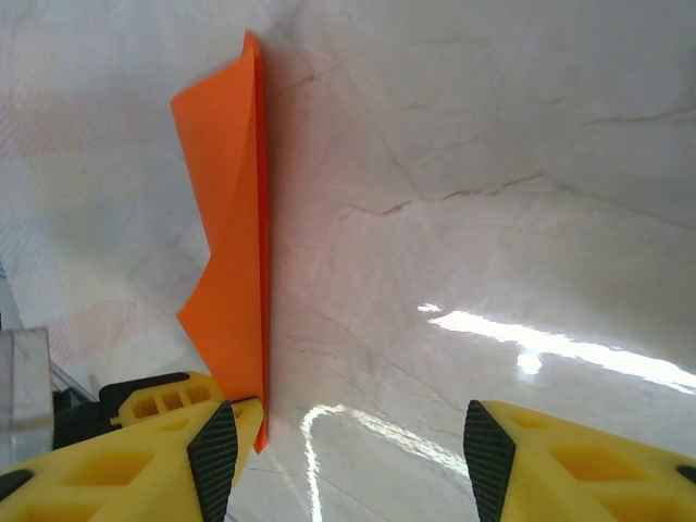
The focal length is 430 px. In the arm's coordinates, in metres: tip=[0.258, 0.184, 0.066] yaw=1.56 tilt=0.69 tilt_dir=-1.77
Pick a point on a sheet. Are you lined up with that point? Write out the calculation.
Sheet: at (223, 240)
Spot straight below the gripper: (463, 325)
Offset right in the picture ≈ -0.094 m
Offset up in the picture ≈ 0.016 m
Picture right, in the arm's axes = (cos(yaw), sin(yaw)) = (cos(1.56), sin(1.56)) = (0.011, 1.000)
Picture up, in the arm's axes = (-sin(yaw), cos(yaw)) = (-1.000, 0.011)
Move = offset right · picture right + offset up · picture up = -0.094 · (0.011, 1.000) + 0.016 · (-1.000, 0.011) = (-0.017, -0.094) m
Goal = tip + move = (0.258, 0.184) + (-0.017, -0.094) = (0.241, 0.090) m
Distance to move = √((-0.017)² + (-0.094)²) = 0.096 m
Lined up (within 0.02 m)? 0.096 ≥ 0.02, so no
